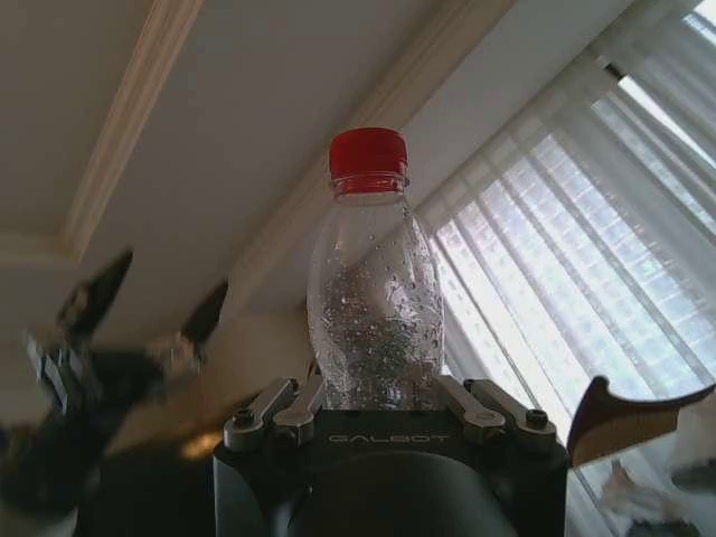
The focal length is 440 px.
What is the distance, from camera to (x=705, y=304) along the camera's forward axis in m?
1.889
